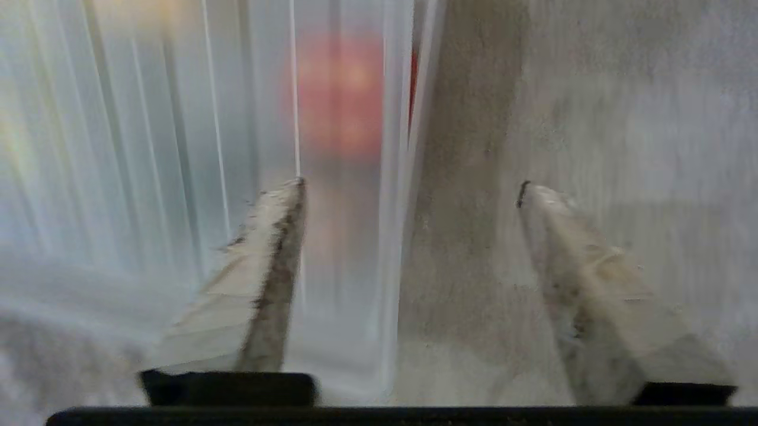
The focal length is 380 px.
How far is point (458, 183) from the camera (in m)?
0.205
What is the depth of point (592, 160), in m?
0.181
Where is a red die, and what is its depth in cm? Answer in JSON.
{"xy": [340, 89], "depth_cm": 21.0}
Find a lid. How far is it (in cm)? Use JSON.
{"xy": [178, 147], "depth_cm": 25.3}
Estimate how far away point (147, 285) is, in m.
0.313
